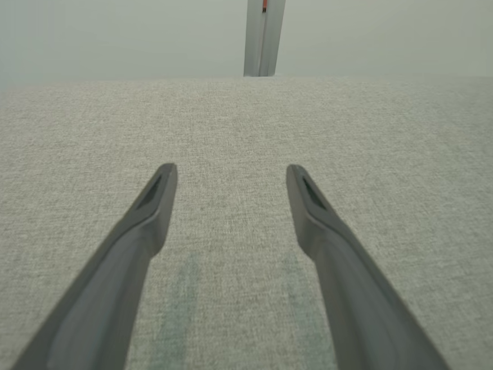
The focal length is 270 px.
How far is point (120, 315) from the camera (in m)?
0.061
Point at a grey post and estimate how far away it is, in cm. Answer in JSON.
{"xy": [263, 21], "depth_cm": 58.7}
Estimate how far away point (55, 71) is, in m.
0.589
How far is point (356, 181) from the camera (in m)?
0.175
